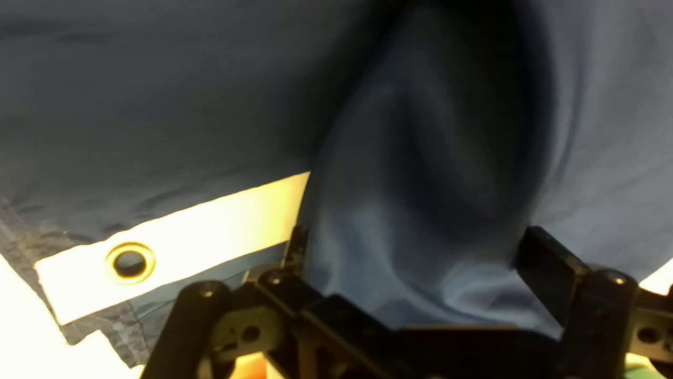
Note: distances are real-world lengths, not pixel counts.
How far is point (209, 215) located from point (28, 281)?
8.5cm

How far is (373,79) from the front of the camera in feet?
0.55

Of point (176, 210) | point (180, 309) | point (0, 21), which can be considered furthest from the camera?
point (176, 210)

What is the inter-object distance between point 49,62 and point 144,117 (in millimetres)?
37

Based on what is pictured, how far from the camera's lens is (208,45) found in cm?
16.1

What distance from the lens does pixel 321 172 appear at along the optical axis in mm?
178

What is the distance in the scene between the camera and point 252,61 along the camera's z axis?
6.63 inches

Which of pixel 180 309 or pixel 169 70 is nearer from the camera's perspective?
pixel 180 309

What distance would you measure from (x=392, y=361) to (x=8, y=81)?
17.2 centimetres

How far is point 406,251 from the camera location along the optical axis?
174 millimetres

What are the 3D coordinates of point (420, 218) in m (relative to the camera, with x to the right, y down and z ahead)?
(0.036, 0.012, 0.171)

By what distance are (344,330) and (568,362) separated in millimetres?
45

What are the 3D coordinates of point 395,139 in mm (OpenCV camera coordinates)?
(24, -22, 167)

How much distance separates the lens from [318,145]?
19.3cm

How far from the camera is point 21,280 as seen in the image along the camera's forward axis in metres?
0.18

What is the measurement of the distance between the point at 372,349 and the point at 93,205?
155 millimetres

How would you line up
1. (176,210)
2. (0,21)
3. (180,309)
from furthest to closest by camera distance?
(176,210)
(0,21)
(180,309)

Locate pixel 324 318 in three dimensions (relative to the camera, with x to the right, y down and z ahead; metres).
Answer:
(-0.003, 0.030, 0.090)

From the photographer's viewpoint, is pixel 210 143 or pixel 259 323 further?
pixel 210 143

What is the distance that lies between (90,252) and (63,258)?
0.036ft

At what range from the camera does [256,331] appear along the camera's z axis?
115 millimetres

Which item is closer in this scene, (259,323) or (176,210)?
(259,323)

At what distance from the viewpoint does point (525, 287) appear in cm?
17.6
